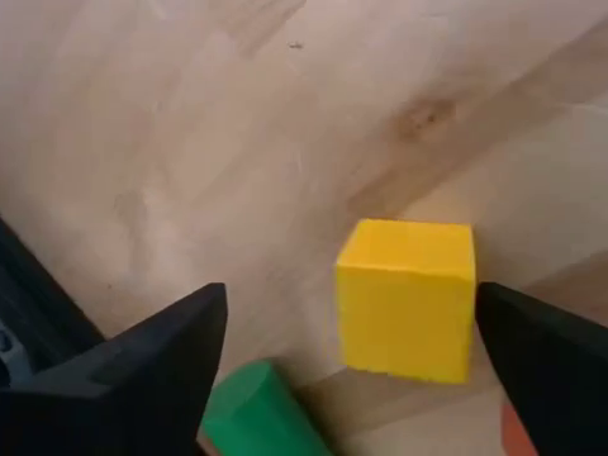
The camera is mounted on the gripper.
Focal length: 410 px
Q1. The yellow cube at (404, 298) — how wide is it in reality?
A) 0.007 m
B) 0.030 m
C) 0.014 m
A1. B)

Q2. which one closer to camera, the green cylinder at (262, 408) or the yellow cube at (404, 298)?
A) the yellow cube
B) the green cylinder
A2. A)

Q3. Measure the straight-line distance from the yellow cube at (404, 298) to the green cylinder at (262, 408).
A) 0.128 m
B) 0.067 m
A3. B)

